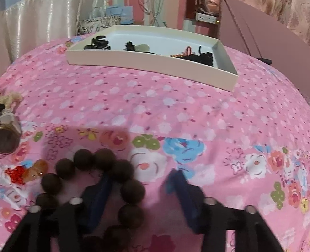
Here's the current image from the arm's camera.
### Estimate how far the shallow white box at (142, 61) lies from pixel (60, 115) in the physical scene.
A) 29.8 cm
B) 15.1 cm
B) 15.1 cm

### Of the two, the red-and-amber charm at (27, 171) and pixel (196, 115), which one is farther back?
A) the red-and-amber charm at (27, 171)
B) pixel (196, 115)
B) pixel (196, 115)

### How far is the shallow white box at (142, 61) from me, looking through this camera?
A) 22.6 cm
B) 10.3 cm
A) 22.6 cm

### I want the one farther from the camera, pixel (60, 115) or pixel (52, 185).
A) pixel (52, 185)
B) pixel (60, 115)
B) pixel (60, 115)

### Along the viewing direction, how far away is pixel (202, 121)?
A) 16.7 cm
B) 8.2 cm
A) 16.7 cm

